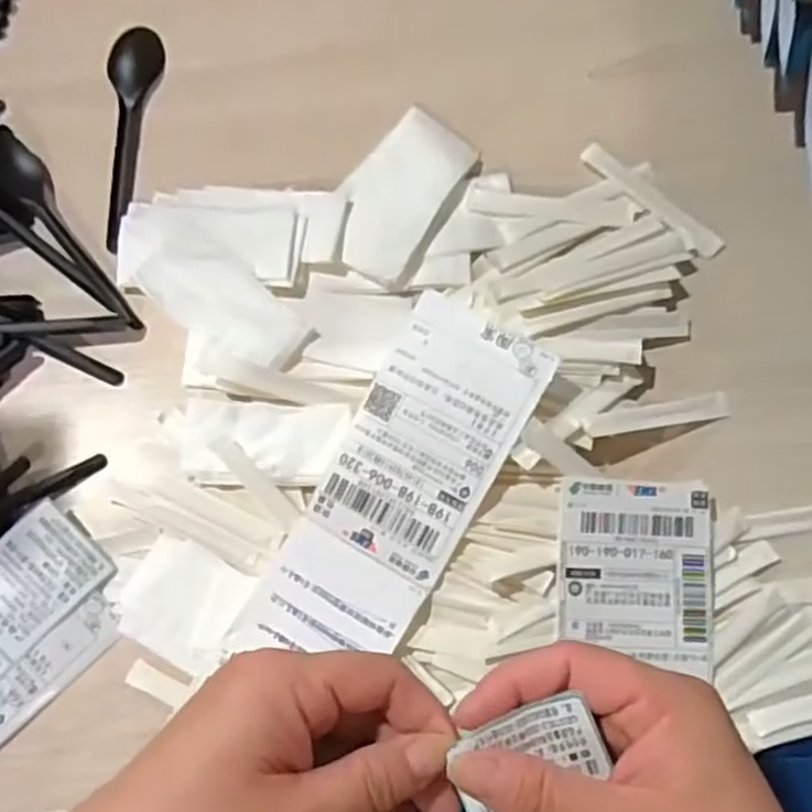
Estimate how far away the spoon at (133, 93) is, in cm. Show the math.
Edges: (157, 34), (106, 247)
Actual size across the view ≈ 12.8 cm
Size in pixels = √((157 − 106)² + (247 − 34)²) = 219 px
Focal length ≈ 790 px
Depth = focal length × actual size ÷ size in pixels = 790 × 12.8 ÷ 219 = 46.2 cm
